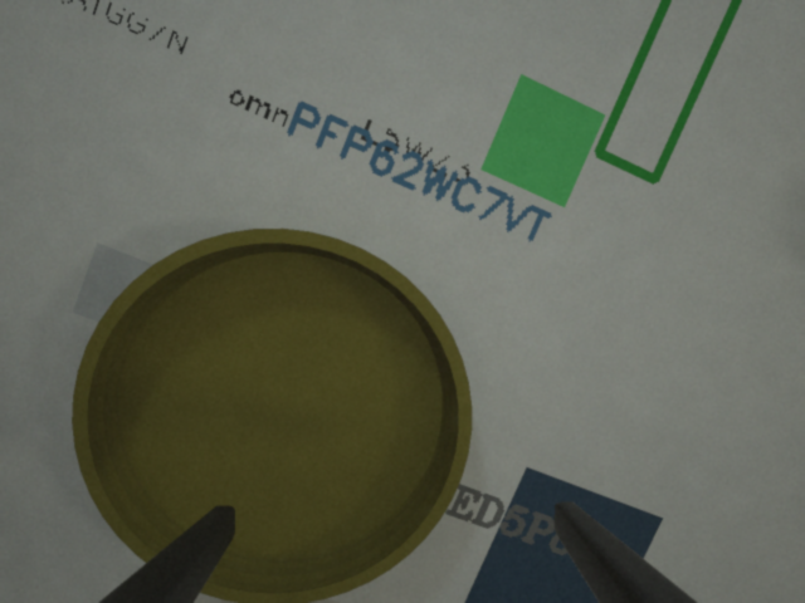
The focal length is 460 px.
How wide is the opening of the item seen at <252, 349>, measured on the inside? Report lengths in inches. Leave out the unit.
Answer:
4.8
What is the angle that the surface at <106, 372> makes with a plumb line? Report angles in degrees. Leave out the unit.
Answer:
10
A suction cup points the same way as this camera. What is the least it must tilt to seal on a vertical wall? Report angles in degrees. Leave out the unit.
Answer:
82
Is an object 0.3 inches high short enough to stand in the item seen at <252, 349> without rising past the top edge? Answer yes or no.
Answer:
yes
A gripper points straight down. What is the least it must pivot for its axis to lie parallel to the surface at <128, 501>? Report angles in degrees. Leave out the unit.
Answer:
10
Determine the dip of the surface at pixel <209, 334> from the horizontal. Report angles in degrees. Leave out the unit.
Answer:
0
